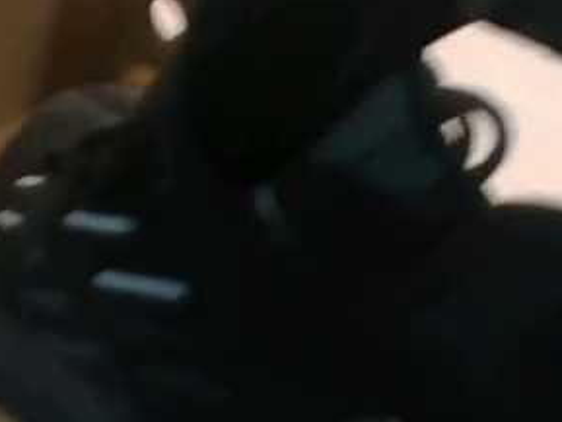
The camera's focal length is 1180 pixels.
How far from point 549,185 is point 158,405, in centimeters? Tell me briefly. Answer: The actual distance between point 158,405 and point 549,185 is close to 41.1 centimeters.
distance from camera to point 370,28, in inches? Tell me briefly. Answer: The distance from the camera to point 370,28 is 8.7 inches.
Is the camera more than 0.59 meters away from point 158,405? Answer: nope
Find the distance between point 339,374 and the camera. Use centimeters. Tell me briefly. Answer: In camera coordinates, point 339,374 has a depth of 22.4 centimeters.
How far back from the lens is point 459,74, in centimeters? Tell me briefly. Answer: From where the picture was taken, point 459,74 is about 68.2 centimeters away.
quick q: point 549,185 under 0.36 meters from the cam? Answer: nope
